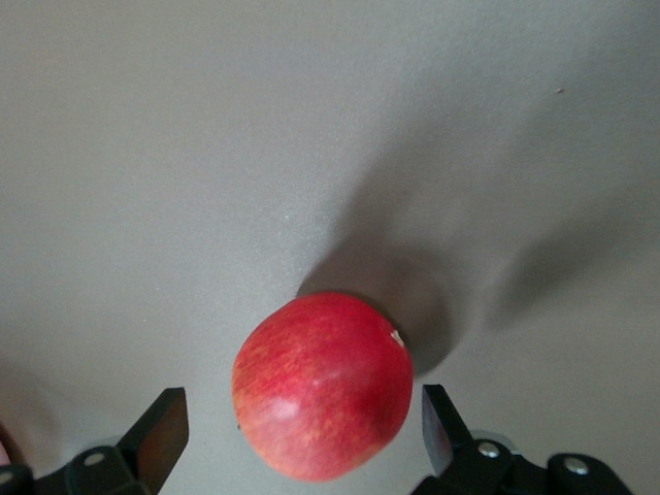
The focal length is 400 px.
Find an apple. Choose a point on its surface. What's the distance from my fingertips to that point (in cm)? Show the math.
Where the fingertips would meet: at (306, 394), depth ~ 16.4 cm
Apple: at (322, 375), depth ~ 13.7 cm
Forward = object depth - fingertip depth = 13.7 - 16.4 = -2.7 cm
Right of the fingertips ~ 0.7 cm
Down from the fingertips ~ -1.6 cm
Distance = sqrt(forward**2 + right**2 + down**2) = sqrt((-2.7)**2 + 0.7**2 + (-1.6)**2) = 3.2 cm
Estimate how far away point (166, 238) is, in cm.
21.4
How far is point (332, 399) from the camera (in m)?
0.136
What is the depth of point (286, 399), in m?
0.137
